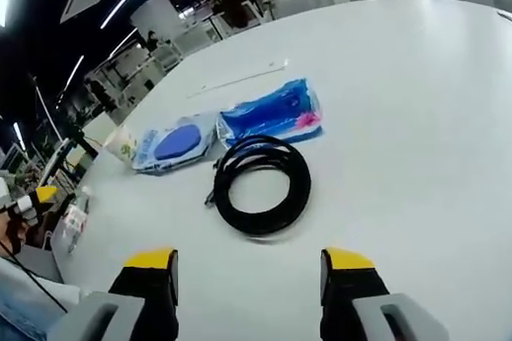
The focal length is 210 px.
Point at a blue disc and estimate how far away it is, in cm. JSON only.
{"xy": [182, 139], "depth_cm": 35.3}
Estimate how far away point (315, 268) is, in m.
0.138
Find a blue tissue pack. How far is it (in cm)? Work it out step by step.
Location: (288, 115)
Edge pixels: (217, 134), (319, 104)
Apparent size = √((319 − 217)² + (134 − 104)²) = 106 px
True size ≈ 14.1 cm
Distance = focal length × true size ÷ apparent size = 210 × 14.1 ÷ 106 = 27.9 cm
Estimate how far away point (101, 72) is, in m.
4.101
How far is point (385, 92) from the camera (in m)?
0.218
